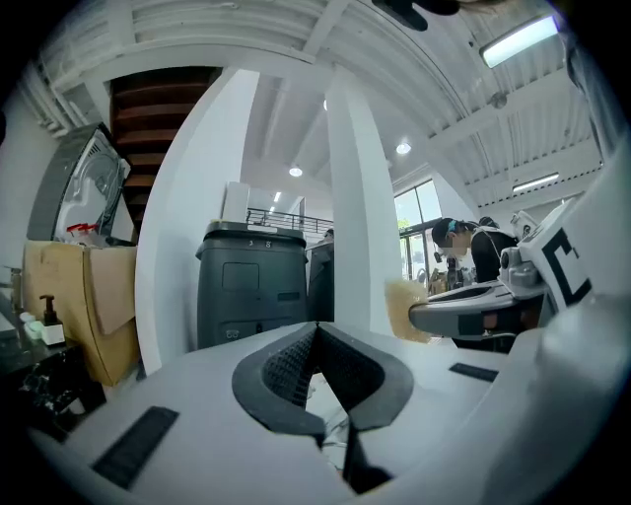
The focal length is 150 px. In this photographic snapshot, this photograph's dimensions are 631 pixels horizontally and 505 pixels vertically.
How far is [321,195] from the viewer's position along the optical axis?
4503 millimetres

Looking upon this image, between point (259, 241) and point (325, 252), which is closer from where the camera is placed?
point (259, 241)

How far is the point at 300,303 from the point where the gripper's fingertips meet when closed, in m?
0.692

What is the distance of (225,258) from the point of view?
0.630m

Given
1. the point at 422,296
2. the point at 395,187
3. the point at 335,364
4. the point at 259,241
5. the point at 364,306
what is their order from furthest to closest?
the point at 395,187 → the point at 259,241 → the point at 364,306 → the point at 422,296 → the point at 335,364

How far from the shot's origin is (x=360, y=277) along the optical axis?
1.934 feet

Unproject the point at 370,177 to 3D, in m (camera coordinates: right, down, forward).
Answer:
(0.275, -0.371, 0.677)

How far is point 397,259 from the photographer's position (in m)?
0.654

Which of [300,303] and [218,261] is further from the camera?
[300,303]

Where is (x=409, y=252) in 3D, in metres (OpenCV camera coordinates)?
(3.041, 0.064, 4.333)

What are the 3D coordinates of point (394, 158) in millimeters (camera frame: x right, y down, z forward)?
(2069, -2413, 3238)

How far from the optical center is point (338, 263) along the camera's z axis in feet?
2.400

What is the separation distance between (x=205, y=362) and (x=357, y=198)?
28.33 inches

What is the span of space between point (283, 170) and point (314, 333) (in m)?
4.515

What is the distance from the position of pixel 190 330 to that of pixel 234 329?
444 mm

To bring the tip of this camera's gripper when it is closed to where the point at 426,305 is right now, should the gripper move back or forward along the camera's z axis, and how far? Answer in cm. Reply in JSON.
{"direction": "forward", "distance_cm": 2.5}

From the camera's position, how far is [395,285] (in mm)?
160

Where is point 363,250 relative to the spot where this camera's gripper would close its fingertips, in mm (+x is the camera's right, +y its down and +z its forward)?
(189, -57, 482)

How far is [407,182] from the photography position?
4140mm

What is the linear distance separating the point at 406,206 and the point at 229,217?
202.34 inches

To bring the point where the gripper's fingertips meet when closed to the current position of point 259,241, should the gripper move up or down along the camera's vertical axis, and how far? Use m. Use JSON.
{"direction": "up", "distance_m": 0.103}

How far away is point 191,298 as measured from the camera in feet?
2.565

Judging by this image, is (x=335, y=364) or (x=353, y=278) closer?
(x=335, y=364)

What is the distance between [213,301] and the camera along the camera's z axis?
1.890 feet

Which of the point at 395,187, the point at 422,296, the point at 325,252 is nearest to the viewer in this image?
the point at 422,296

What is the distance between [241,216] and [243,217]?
2.9cm

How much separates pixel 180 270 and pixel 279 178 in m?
3.934
